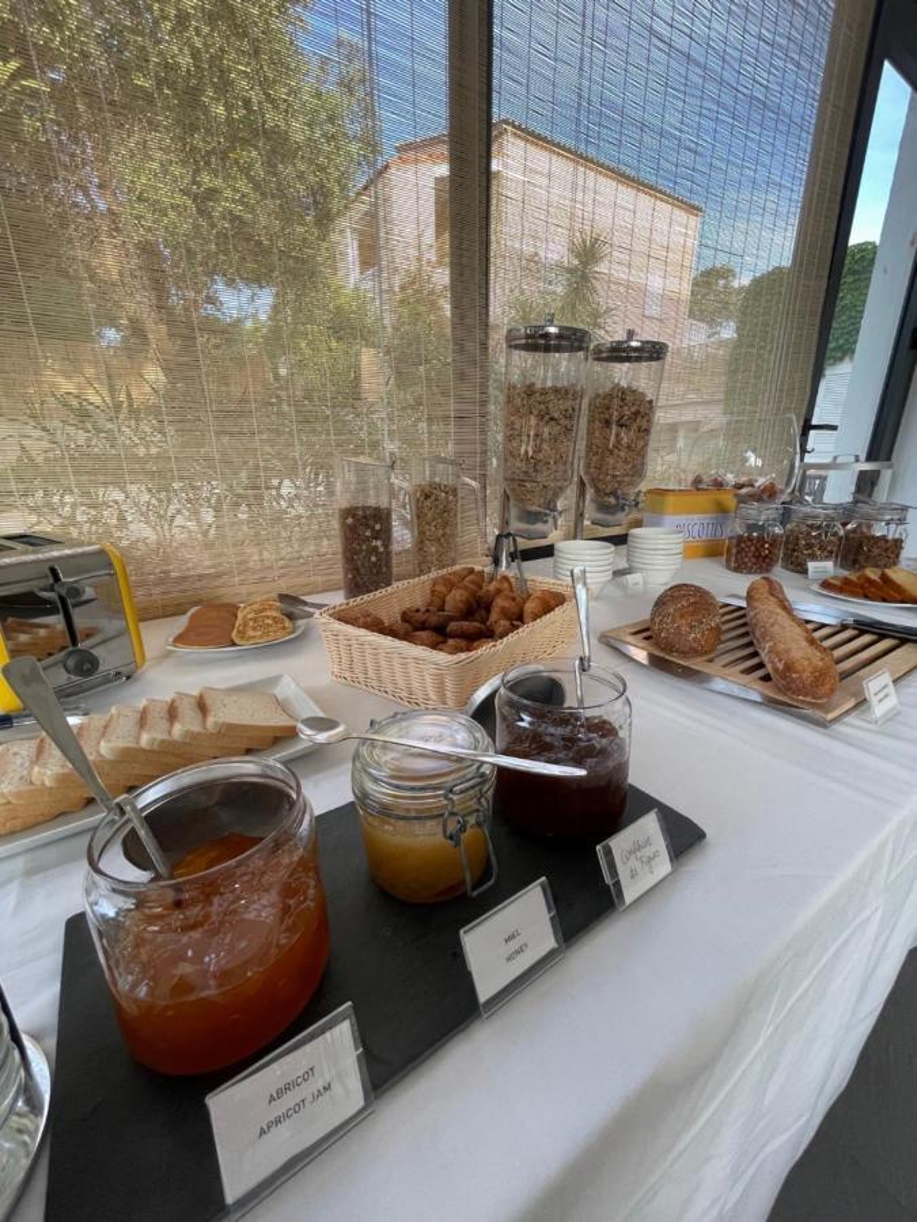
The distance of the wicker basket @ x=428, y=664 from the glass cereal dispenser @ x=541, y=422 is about 47cm.
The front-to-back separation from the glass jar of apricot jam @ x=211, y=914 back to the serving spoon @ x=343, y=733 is 14cm.
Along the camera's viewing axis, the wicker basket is 55cm out.
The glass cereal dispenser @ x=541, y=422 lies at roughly 89cm from the camera.
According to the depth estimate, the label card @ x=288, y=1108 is 28cm from the camera.
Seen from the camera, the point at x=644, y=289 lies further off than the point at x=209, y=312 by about 44cm.
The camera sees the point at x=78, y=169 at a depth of 67cm.
